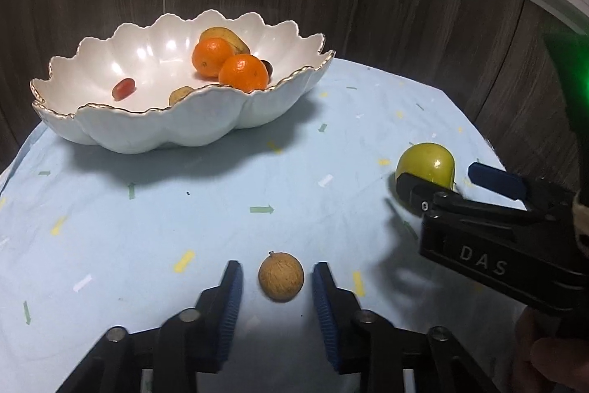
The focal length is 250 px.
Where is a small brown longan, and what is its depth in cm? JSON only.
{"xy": [281, 276], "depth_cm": 11.0}
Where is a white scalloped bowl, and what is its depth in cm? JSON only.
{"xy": [182, 117], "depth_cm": 11.9}
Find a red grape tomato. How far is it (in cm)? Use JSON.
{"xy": [123, 88], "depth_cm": 20.6}
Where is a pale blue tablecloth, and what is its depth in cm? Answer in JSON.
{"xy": [156, 221], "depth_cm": 14.0}
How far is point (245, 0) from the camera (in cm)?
37.6
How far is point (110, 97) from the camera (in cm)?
21.1
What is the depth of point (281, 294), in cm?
11.1
